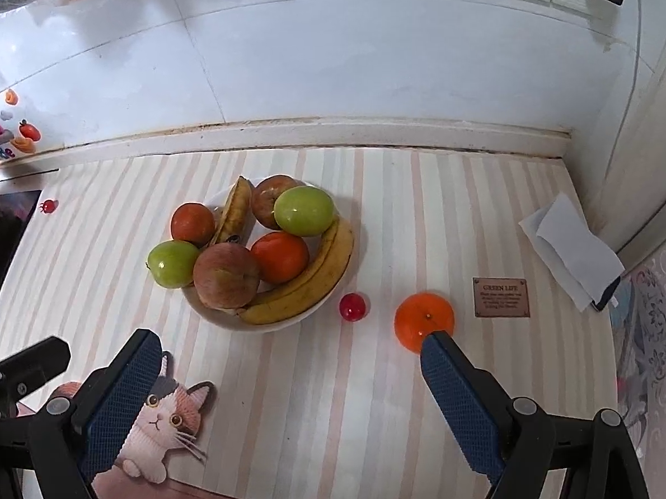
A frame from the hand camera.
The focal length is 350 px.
Width across the green apple located at <303, 210>, please. Use m. No need to be exact.
=> 0.06
Report the point-to-point distance between the small red fruit located at <352, 306> and the banana located at <331, 263>. Use m. No need to be exact.
=> 0.05
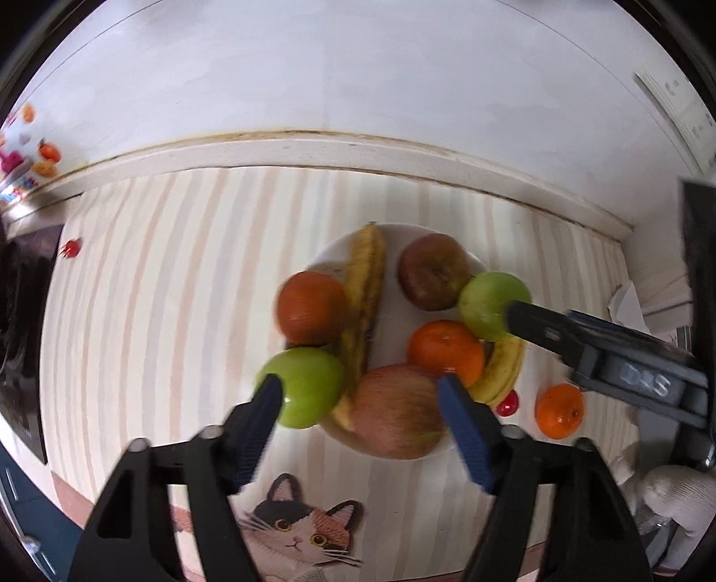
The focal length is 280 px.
Report the point-to-point distance between the round orange fruit located at <560, 407> and the small red round fruit located at <508, 407>. Use m. No need to be exact.
=> 0.06
